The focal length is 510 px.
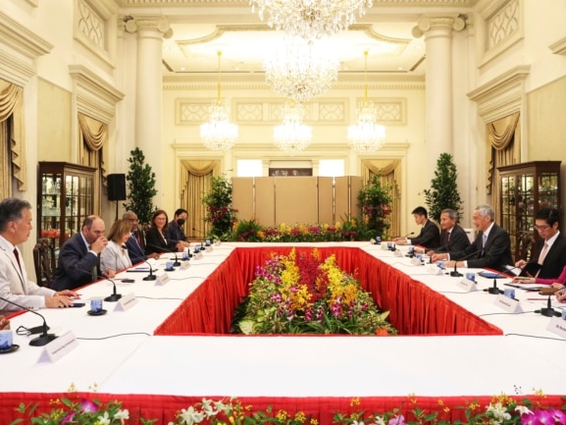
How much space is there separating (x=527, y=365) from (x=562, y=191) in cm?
550

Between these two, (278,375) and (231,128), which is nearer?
(278,375)

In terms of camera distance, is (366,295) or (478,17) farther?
(478,17)

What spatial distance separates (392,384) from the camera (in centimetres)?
166

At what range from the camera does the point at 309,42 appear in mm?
6121

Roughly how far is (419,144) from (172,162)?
6660 millimetres

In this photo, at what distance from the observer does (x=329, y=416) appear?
1.51 meters

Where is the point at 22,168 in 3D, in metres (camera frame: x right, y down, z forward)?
(-3.07, -0.52, 5.97)

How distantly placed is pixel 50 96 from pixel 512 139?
6.90 m

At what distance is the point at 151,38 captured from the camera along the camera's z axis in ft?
30.9

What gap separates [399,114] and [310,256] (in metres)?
8.18

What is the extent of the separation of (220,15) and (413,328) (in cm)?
723

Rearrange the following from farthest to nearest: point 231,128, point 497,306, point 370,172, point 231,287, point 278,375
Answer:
point 370,172
point 231,128
point 231,287
point 497,306
point 278,375

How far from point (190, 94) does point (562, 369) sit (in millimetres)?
12936

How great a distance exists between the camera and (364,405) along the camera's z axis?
152 cm

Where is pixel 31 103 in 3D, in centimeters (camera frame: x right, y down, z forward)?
(-312, -135, 630)

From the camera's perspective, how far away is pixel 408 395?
1551mm

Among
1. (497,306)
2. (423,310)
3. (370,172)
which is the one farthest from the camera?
(370,172)

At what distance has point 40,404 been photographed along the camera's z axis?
1.54 m

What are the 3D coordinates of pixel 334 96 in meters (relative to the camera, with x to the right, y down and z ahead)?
(1.39, -3.10, 13.60)

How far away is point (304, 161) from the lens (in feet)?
45.3

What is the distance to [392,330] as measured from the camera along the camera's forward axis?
165 inches

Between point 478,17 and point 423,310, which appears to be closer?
point 423,310
